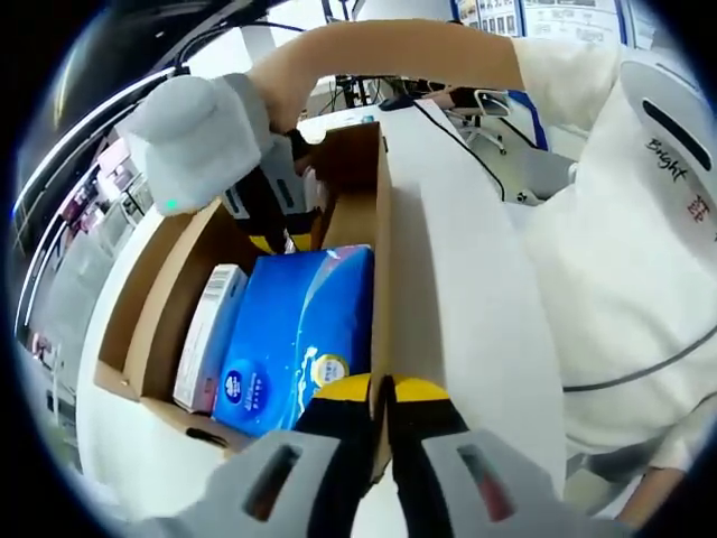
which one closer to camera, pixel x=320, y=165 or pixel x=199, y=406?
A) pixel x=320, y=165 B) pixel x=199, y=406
B
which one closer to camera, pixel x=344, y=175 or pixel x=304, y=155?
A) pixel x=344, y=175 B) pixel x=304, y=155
B
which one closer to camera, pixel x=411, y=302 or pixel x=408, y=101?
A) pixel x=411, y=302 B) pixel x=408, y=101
A
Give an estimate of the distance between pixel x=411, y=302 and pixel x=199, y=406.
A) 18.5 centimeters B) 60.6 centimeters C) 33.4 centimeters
A
